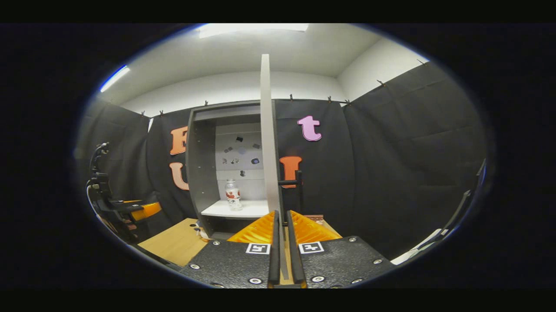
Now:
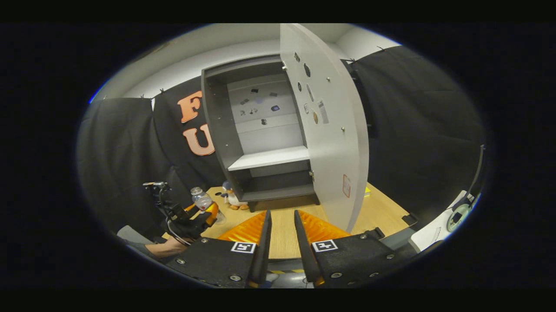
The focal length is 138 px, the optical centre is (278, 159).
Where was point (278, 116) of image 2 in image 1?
[256, 170]
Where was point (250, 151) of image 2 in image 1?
[226, 198]
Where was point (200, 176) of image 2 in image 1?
[179, 206]
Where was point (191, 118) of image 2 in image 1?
[179, 152]
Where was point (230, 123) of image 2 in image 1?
[211, 170]
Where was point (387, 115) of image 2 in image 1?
[371, 169]
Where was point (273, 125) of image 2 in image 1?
[250, 177]
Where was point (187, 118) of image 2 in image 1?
[176, 152]
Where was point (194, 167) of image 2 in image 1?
[175, 197]
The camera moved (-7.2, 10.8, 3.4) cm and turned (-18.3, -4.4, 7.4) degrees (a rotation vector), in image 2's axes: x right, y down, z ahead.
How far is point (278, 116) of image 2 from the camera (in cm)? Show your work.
Match in image 1: (256, 170)
Lens distortion: too large to triangulate
Depth by eye ≈ 83.5 cm
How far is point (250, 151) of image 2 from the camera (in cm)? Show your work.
Match in image 1: (226, 198)
Lens distortion: too large to triangulate
Depth by eye ≈ 88.9 cm
